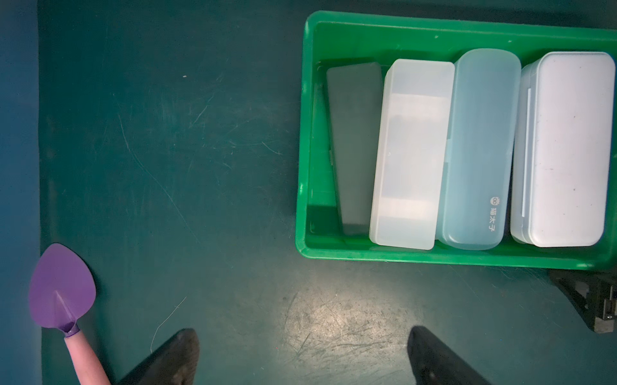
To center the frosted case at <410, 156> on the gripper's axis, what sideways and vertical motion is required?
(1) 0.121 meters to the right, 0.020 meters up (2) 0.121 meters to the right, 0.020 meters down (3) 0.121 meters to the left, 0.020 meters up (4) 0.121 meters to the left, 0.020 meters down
1
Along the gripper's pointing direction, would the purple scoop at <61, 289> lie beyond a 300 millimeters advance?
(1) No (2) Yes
1
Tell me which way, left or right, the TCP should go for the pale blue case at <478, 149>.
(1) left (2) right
2
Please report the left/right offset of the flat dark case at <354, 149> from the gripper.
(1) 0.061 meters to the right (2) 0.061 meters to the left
1
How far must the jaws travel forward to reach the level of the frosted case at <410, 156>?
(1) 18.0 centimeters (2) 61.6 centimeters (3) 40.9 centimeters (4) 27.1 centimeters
1
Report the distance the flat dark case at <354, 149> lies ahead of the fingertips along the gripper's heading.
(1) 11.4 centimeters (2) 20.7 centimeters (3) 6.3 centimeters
2
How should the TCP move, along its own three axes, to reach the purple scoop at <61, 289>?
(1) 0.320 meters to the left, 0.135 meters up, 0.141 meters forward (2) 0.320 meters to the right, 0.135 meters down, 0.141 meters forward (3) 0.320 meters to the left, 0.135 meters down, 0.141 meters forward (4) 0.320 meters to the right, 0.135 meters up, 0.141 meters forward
3
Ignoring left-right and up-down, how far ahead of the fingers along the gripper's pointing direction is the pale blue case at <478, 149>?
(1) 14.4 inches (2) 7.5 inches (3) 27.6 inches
2
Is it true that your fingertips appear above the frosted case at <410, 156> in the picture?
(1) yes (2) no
2
